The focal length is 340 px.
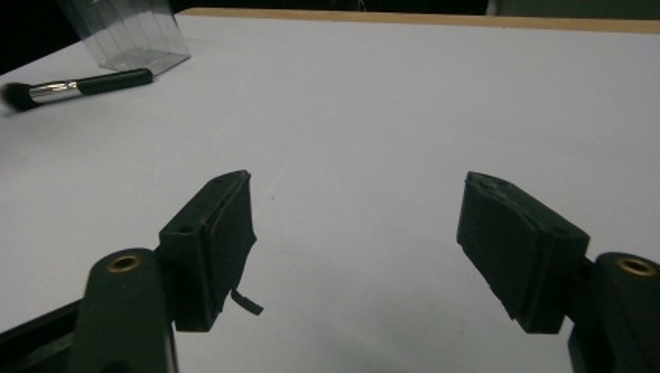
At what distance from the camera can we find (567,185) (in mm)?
184

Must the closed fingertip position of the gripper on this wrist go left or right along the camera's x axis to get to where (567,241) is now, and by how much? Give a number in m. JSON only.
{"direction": "right", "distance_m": 0.038}

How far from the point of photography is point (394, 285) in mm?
158

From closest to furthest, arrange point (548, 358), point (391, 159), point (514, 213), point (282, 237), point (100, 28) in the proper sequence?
point (514, 213) → point (548, 358) → point (282, 237) → point (391, 159) → point (100, 28)

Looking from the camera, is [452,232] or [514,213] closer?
[514,213]

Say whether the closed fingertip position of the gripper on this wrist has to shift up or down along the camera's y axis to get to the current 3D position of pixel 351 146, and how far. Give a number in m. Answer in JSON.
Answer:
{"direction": "up", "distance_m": 0.034}

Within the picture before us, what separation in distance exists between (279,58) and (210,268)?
0.343 m

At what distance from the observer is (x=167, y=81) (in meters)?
0.366

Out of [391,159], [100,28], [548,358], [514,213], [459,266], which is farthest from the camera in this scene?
[100,28]

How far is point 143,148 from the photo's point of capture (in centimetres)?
27.6

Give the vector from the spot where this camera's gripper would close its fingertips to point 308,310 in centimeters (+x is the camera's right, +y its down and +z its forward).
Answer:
(-1.8, 5.0, 4.2)

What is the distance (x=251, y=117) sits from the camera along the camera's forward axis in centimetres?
28.8

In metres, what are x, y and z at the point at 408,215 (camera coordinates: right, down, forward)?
(0.044, 0.016, 0.187)

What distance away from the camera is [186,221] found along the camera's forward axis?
0.070 meters

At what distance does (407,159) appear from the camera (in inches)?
8.65

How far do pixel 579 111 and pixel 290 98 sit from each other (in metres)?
0.219

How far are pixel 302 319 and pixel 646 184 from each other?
7.48 inches

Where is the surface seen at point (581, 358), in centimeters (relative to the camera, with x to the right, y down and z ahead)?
(4.8, 3.3, 6.4)

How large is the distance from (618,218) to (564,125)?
7.9 centimetres

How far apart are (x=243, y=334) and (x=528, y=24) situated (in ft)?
1.404

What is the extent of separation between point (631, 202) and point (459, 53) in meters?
0.201

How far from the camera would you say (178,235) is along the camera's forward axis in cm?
6.6

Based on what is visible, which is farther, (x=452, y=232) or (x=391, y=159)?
(x=391, y=159)

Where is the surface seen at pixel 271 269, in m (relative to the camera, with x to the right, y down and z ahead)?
(-0.030, 0.043, 0.174)

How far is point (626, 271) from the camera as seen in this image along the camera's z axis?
0.062 meters

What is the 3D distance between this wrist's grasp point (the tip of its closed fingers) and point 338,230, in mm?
76

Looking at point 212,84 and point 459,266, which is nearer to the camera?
point 459,266
